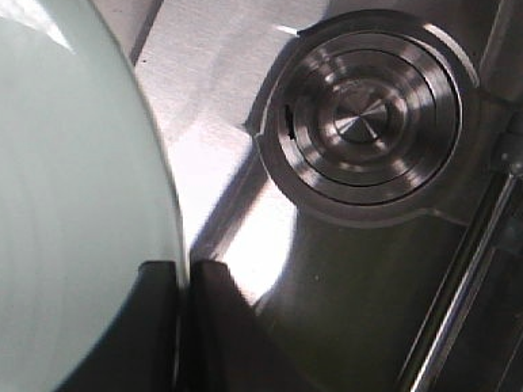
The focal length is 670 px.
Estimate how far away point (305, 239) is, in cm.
40.4
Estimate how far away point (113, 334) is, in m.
0.089
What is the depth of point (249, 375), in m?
0.080
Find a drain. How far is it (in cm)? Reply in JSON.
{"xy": [363, 113], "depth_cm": 40.6}
